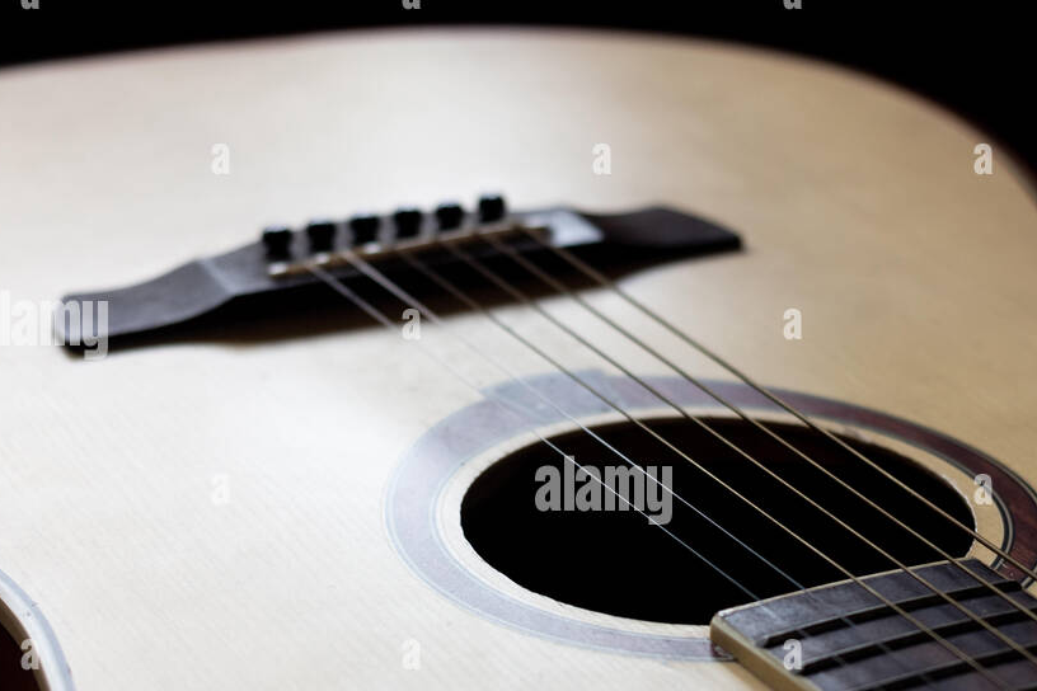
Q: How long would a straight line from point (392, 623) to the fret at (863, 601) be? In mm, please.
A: roughly 84 millimetres
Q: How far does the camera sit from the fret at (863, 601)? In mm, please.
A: The fret at (863, 601) sits about 450 millimetres away.
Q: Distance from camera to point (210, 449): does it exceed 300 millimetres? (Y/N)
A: Y
